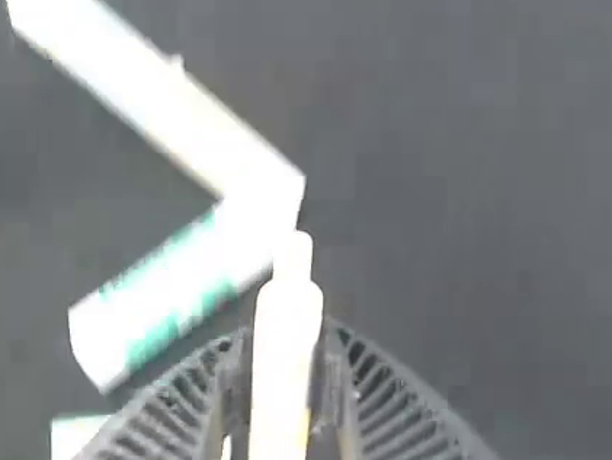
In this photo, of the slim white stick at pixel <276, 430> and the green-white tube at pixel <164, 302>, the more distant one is the green-white tube.
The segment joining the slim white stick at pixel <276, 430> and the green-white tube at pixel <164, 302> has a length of 4.8 inches.
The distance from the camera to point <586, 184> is 10.4 inches.
